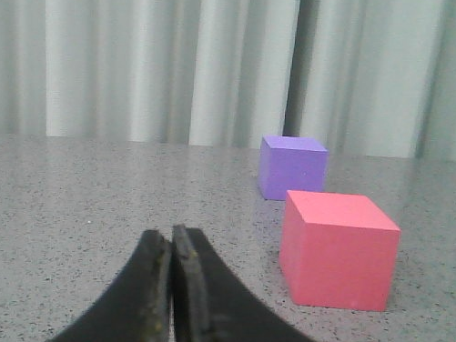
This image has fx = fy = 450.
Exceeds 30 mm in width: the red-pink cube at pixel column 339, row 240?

yes

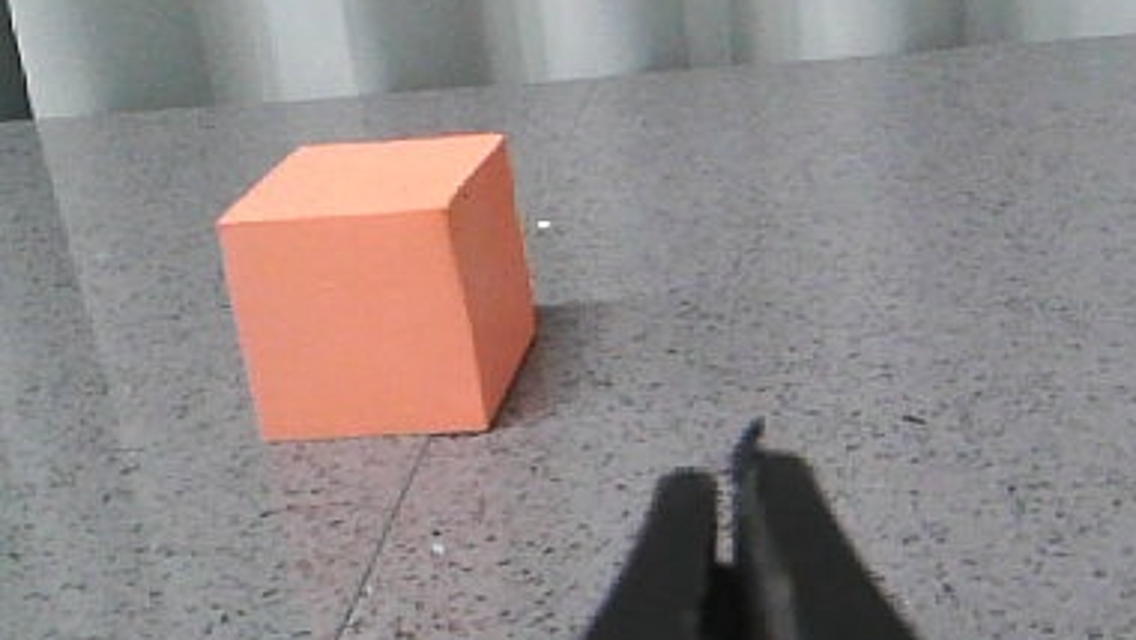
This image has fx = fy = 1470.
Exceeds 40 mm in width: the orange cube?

yes

